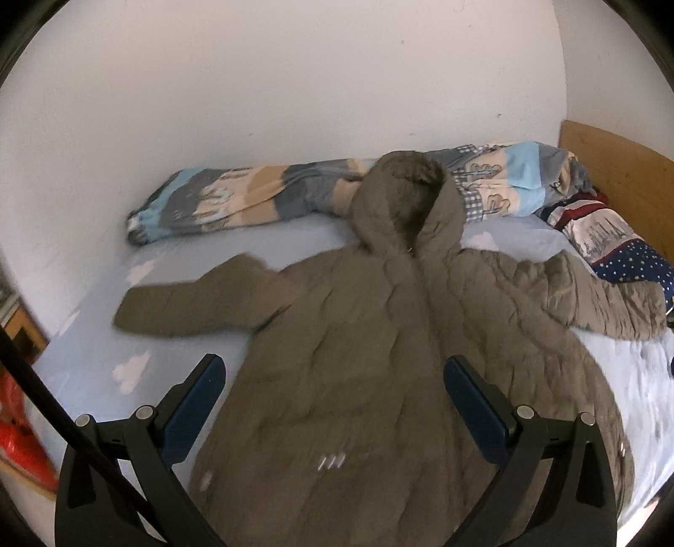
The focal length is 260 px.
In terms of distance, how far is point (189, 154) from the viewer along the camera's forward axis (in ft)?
3.48

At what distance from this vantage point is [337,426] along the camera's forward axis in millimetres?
231

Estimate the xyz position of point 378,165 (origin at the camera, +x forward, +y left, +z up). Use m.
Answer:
(0.541, -0.096, 0.266)

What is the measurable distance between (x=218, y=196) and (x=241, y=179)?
13.1 centimetres

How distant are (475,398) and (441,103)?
120.4cm

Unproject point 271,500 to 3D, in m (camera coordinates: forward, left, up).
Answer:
(0.168, 0.058, -0.199)

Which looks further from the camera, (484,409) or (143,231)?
(143,231)

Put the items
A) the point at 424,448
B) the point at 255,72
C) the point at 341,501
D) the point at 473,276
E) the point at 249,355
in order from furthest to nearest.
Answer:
the point at 255,72
the point at 473,276
the point at 249,355
the point at 424,448
the point at 341,501

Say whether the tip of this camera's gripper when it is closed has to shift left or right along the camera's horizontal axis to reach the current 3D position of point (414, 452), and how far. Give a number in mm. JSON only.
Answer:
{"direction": "right", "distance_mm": 75}

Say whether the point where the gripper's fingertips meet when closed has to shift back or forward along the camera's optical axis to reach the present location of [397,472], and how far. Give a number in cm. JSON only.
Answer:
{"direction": "forward", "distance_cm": 5.6}

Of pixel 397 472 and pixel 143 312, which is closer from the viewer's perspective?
pixel 397 472

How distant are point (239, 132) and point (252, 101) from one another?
0.17 metres

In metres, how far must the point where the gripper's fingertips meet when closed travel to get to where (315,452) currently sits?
0.15

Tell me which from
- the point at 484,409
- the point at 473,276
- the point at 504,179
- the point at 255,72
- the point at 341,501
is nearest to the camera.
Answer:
the point at 484,409

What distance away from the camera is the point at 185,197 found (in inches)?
30.52

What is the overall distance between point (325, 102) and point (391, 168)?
61.7 centimetres

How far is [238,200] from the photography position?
0.75m

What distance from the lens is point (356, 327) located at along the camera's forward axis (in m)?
0.34

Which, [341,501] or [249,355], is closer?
[341,501]

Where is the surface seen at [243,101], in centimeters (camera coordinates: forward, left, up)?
(91.5, 42.1, 82.6)

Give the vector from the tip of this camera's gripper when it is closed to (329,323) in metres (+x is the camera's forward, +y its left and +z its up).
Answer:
(0.227, 0.009, -0.023)

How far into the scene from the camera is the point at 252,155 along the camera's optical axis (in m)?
1.07

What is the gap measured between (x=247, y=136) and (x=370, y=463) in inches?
49.73

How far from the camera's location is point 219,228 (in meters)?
0.75

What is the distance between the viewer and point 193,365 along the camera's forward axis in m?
0.35

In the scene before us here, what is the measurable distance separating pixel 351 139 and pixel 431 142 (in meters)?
0.36

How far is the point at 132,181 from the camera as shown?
0.73m
